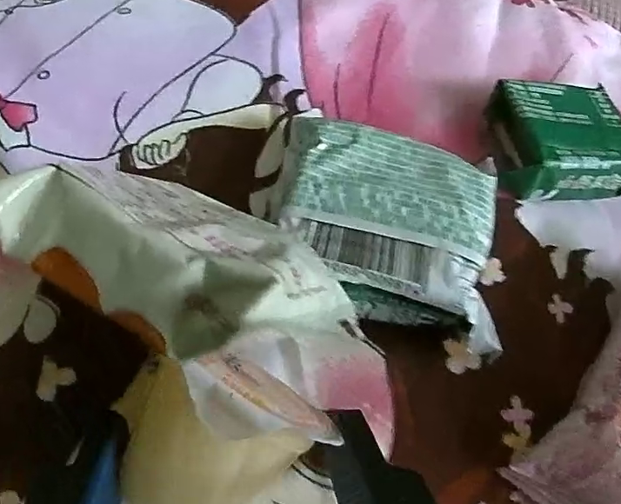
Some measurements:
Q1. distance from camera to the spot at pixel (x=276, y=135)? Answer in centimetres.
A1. 17.2 centimetres

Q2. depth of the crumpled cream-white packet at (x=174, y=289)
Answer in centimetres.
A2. 7.7 centimetres

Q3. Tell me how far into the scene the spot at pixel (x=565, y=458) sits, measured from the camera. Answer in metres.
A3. 0.125 metres

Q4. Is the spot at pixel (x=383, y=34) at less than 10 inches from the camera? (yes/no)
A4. Yes

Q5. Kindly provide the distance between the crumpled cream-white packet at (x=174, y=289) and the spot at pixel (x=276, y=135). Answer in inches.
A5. 4.1 inches

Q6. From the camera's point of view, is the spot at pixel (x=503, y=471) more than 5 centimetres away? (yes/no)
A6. Yes

